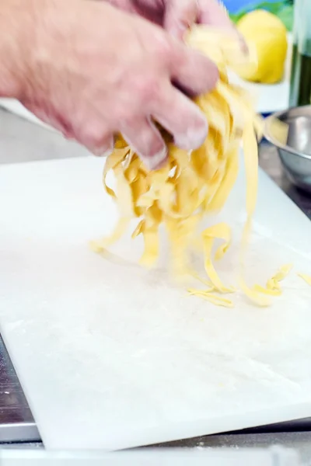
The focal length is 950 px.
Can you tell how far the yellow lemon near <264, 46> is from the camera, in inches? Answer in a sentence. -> The range from the camera to the yellow lemon near <264, 46> is 43.4 in.
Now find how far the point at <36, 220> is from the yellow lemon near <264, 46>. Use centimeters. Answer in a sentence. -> distance from the yellow lemon near <264, 46> to the point at <36, 220> is roughly 40.7 cm
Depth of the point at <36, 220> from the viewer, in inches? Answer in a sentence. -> The point at <36, 220> appears at a camera distance of 32.9 in.
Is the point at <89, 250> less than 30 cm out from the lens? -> no
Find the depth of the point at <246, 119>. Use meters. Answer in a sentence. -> The range from the camera to the point at <246, 119> is 0.699 m.
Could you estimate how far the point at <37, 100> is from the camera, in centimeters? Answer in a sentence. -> The range from the camera to the point at <37, 100> is 64.0 cm.
